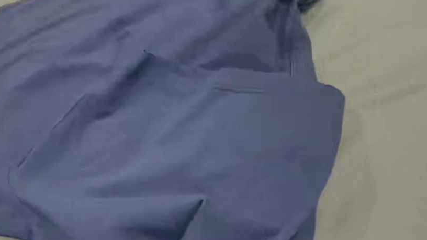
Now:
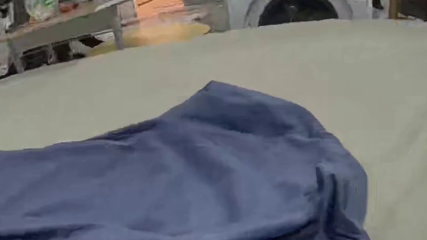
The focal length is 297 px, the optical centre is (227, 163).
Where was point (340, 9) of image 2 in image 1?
out of view
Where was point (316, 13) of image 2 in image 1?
out of view
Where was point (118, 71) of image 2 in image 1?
out of view
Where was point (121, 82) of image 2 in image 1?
out of view
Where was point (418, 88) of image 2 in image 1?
out of view
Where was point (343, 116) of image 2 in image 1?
out of view
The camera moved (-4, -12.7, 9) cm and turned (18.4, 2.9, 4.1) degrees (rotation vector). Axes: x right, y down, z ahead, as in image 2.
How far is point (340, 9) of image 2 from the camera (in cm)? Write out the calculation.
Same point in image 1: out of view, so can't triangulate
Depth: about 104.2 cm
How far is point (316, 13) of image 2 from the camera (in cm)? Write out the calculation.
Same point in image 1: out of view, so can't triangulate
Depth: about 109.7 cm
